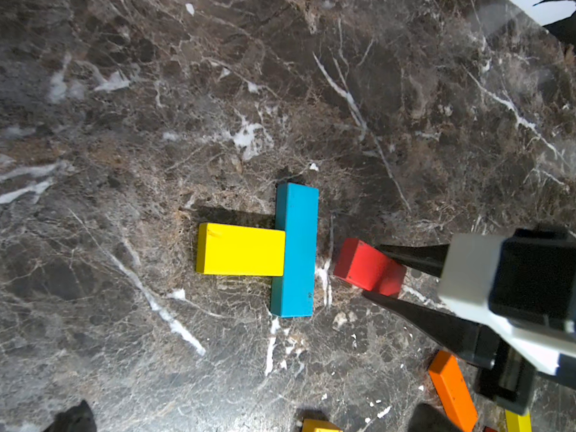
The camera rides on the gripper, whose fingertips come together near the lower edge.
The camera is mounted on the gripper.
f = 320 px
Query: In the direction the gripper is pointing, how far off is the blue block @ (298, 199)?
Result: 15.7 centimeters more.
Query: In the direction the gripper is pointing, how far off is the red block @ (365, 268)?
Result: 14.1 centimeters more.
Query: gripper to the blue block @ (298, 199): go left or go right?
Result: Right for the blue block @ (298, 199).
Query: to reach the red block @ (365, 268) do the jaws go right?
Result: yes
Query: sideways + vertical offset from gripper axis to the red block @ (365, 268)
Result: Move 9.0 centimeters to the right and 3.9 centimeters down.
